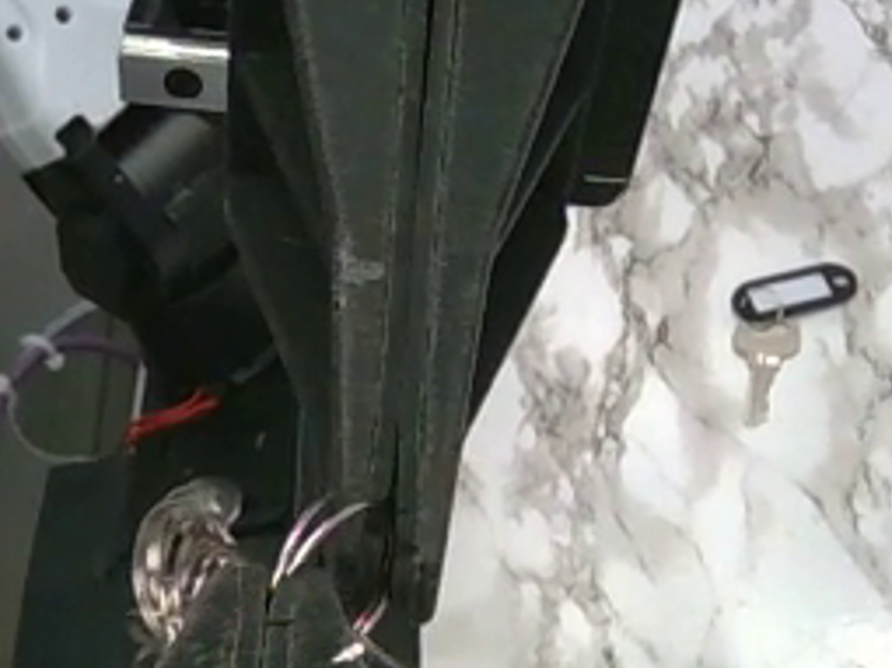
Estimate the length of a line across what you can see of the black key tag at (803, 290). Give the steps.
Physical span ≈ 4.9 cm
Endpoints: (732, 309), (854, 278)
Span in the image = √((854 - 732)² + (309 - 278)²) = 126 px
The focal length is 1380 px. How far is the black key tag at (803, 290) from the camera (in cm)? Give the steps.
Distance = focal length · physical span / span in the image = 1380 · 4.9 / 126 = 53.7 cm
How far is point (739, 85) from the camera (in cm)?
62.9
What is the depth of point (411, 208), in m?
0.152
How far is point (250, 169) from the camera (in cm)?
19.7
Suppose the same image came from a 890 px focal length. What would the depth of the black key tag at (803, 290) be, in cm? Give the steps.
Distance = focal length · physical span / span in the image = 890 · 4.9 / 126 = 34.6 cm
